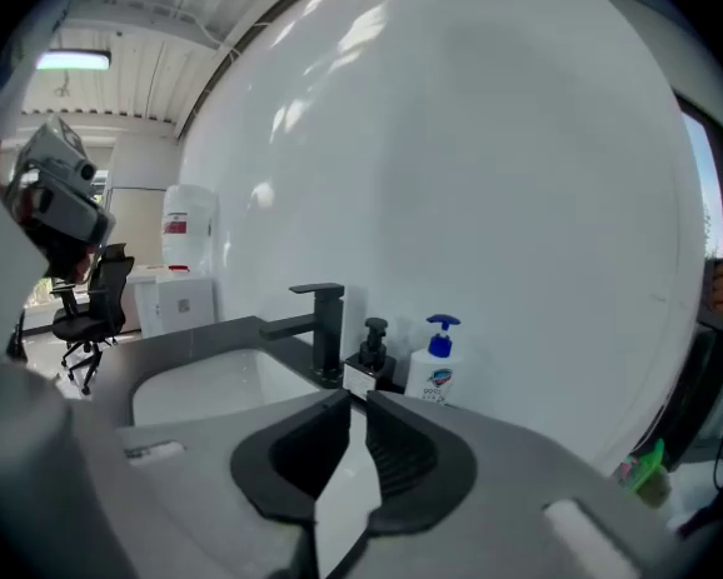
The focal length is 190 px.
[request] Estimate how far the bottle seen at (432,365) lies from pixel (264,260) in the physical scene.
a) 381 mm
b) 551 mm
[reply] b) 551 mm
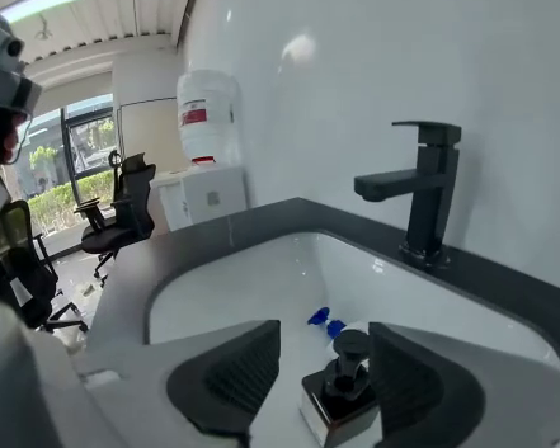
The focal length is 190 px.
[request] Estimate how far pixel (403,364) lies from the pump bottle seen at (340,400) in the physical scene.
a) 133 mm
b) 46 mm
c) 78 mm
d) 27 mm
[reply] a) 133 mm
